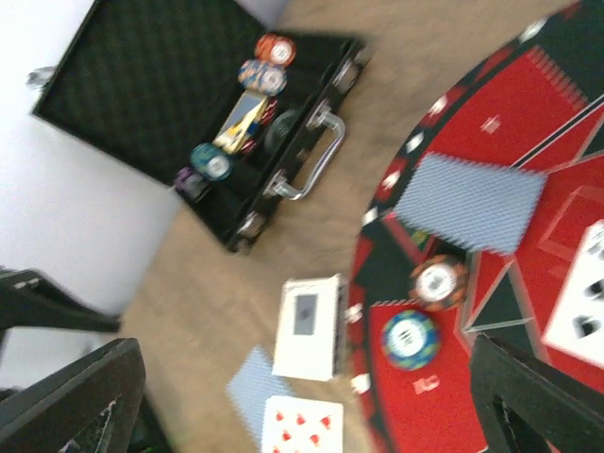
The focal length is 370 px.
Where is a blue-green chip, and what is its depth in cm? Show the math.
Pixel: (410, 335)
Edge pixels: (390, 320), (431, 360)
Apparent size = √((431 − 390)² + (360 − 320)²) = 57 px
Real size ≈ 4.2 cm
Depth = focal length × real size / apparent size = 370 × 4.2 / 57 = 27.3 cm
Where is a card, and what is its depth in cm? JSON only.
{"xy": [300, 425], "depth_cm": 33.4}
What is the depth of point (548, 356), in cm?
23.4
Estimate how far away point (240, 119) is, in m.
0.541
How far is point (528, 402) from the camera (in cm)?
7.1
